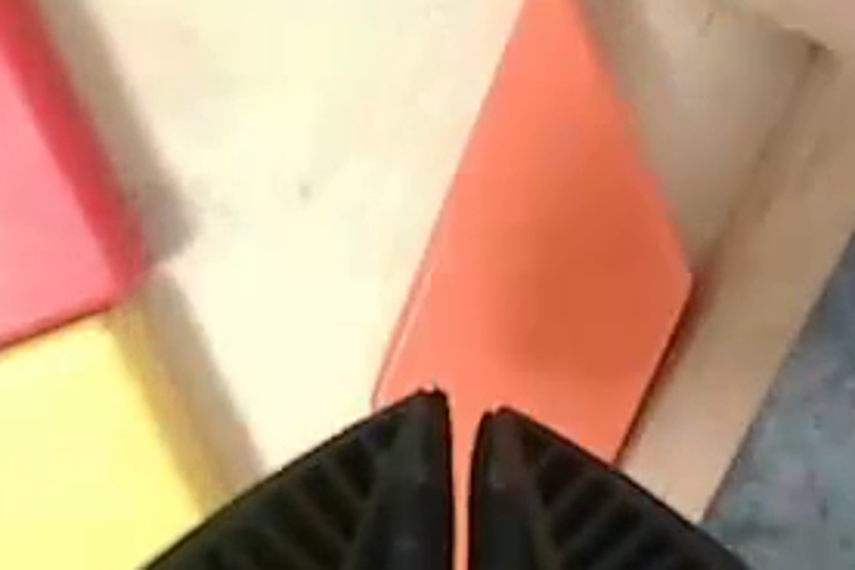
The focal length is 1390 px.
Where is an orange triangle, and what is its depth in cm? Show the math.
Location: (546, 298)
Endpoints: (437, 226), (676, 321)
Span in the image = √((676 − 437)² + (321 − 226)²) = 257 px
Real span ≈ 2.6 cm
Distance from the camera = focal length × real span ÷ span in the image = 1390 × 2.6 ÷ 257 = 14.1 cm
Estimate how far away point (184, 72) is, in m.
0.139
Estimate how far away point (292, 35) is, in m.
0.138
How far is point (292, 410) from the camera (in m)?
0.148
